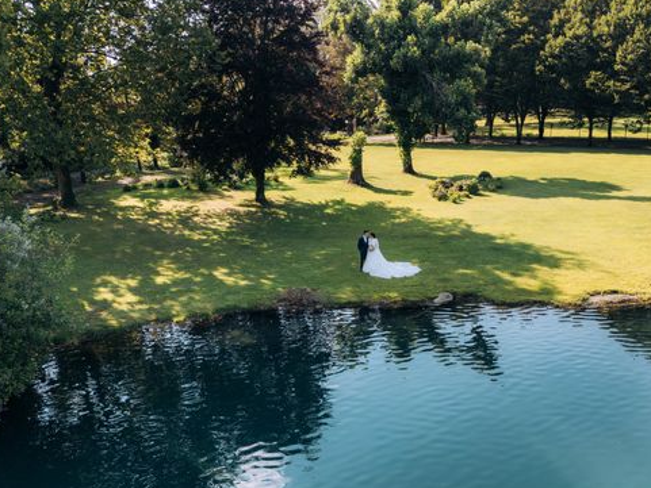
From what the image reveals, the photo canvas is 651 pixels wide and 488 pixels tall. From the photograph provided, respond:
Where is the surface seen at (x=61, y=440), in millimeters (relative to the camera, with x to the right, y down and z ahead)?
(-7876, 5858, 19463)

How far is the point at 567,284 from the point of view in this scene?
1194 inches

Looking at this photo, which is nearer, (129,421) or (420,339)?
(129,421)

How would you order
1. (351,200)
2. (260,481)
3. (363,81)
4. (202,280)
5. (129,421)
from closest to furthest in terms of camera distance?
(260,481)
(129,421)
(202,280)
(351,200)
(363,81)

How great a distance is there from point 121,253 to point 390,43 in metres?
32.3

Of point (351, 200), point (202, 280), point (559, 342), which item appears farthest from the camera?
point (351, 200)

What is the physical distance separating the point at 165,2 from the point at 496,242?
26.5 m

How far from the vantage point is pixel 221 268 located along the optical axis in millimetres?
34834

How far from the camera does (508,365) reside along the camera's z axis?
22.7 meters

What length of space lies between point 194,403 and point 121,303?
10.4 m

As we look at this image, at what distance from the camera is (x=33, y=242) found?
21455mm

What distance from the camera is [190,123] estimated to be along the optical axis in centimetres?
4343

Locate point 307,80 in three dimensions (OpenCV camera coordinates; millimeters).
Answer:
(-1199, -11322, 43391)

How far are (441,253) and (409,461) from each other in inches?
781

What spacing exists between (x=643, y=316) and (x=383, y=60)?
36872mm

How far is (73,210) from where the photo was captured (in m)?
46.1

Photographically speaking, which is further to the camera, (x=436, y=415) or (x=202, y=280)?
(x=202, y=280)

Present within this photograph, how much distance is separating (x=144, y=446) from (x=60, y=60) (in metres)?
29.8

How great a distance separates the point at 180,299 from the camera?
30.4 meters

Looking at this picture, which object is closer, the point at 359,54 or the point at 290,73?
the point at 290,73

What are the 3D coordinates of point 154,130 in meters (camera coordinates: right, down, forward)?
(-12.04, -8.06, 45.02)

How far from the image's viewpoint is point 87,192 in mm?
53807

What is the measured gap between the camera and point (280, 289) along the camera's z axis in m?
31.3
